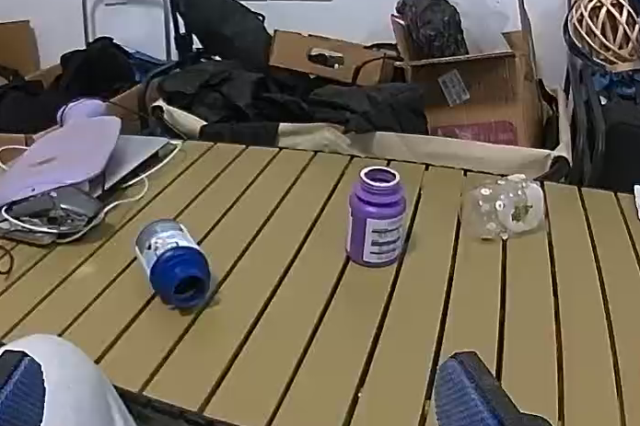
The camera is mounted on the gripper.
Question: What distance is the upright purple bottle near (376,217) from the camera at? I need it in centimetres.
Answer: 57.2 cm from the camera.

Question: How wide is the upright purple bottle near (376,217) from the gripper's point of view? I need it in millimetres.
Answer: 62 mm wide.

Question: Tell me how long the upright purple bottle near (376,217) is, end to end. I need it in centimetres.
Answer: Probably 10.9 cm.

